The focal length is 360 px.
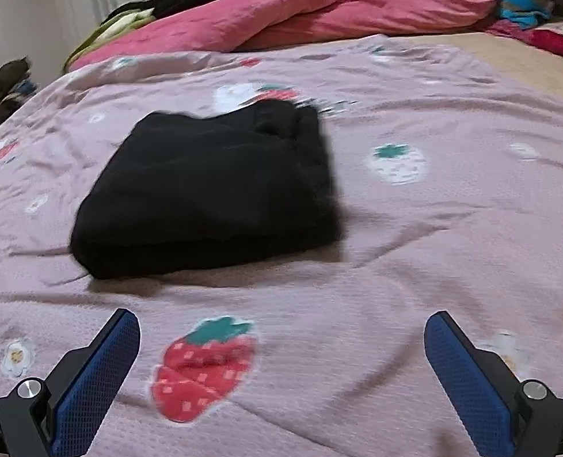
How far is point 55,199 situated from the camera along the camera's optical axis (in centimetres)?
37.5

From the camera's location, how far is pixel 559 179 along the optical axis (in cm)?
25.8

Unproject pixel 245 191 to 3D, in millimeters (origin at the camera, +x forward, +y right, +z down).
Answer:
(225, -23, -24)

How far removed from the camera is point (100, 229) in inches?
8.65

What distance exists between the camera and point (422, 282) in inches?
7.39

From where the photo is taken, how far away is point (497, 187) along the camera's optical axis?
266 millimetres

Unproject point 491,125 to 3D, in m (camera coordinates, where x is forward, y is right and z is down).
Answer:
(0.343, 0.242, -0.117)

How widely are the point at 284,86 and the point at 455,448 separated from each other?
54.5 cm

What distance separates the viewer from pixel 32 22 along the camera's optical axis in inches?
82.09

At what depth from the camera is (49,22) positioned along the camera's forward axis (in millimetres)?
2327

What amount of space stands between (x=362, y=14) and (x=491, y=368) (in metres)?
1.07

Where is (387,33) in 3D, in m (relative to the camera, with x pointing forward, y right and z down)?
(0.898, 0.316, -0.577)

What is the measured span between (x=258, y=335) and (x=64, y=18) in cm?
377.6

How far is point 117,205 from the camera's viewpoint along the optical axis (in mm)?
225

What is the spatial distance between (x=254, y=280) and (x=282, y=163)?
3.03 inches

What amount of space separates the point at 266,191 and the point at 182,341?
105 mm

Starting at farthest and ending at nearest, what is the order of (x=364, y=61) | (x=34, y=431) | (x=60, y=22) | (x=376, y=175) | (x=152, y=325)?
(x=60, y=22)
(x=364, y=61)
(x=376, y=175)
(x=152, y=325)
(x=34, y=431)

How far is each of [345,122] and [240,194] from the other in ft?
0.73

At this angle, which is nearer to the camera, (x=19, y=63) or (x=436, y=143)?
(x=436, y=143)

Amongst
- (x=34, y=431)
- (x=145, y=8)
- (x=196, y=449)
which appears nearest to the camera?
(x=34, y=431)

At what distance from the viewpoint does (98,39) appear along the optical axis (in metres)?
1.08

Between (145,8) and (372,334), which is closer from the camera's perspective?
(372,334)

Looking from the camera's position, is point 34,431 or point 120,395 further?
point 120,395
